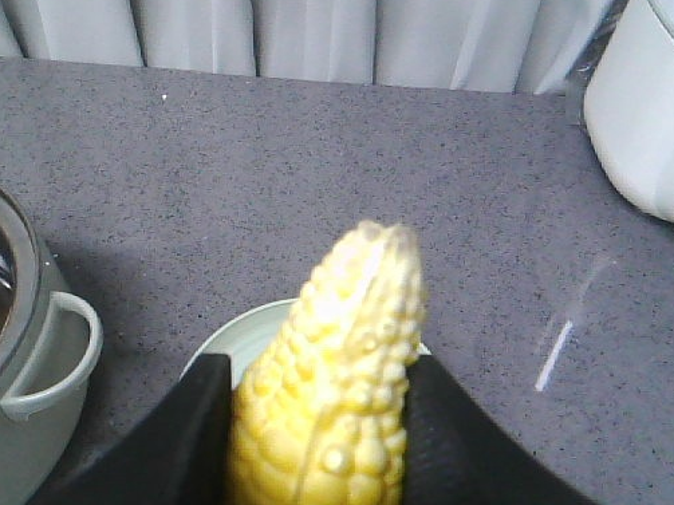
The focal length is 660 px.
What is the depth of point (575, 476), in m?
0.460
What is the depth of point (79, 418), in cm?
47.3
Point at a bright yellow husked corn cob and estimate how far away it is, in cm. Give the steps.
Position in the image: (316, 442)
Edge pixels: (234, 396), (401, 409)
Span in pixels = sqrt((401 - 234)**2 + (409 - 396)**2) = 168 px
Physical span ~ 2.9 cm
Distance = focal length * physical span / span in pixels = 660 * 2.9 / 168 = 11.4 cm
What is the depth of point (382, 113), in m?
0.701
